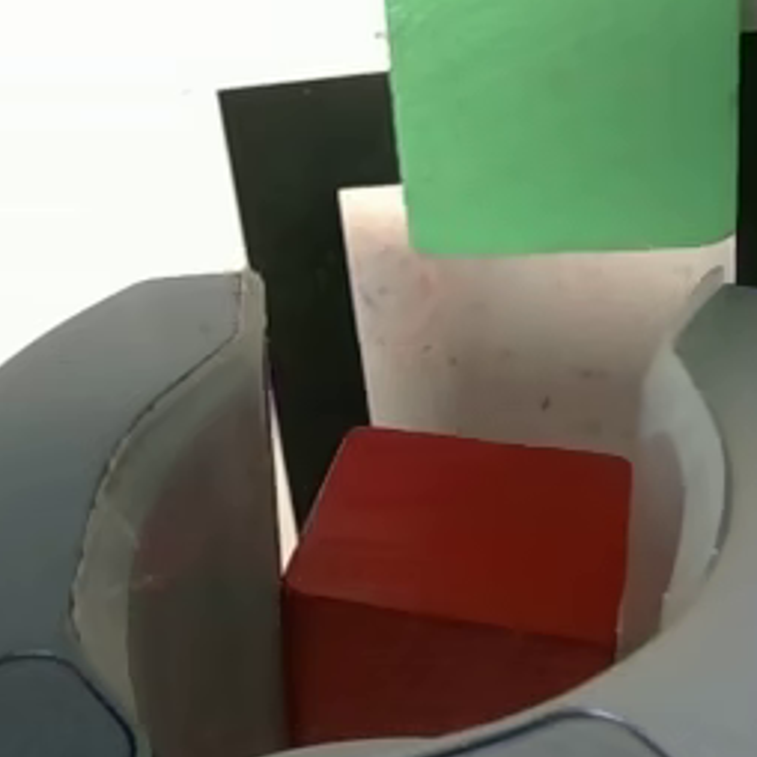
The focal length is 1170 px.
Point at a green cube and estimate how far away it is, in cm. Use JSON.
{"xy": [564, 46], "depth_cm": 13.5}
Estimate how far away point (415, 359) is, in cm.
20.3
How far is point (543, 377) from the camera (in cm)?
19.7
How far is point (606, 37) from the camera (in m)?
0.134
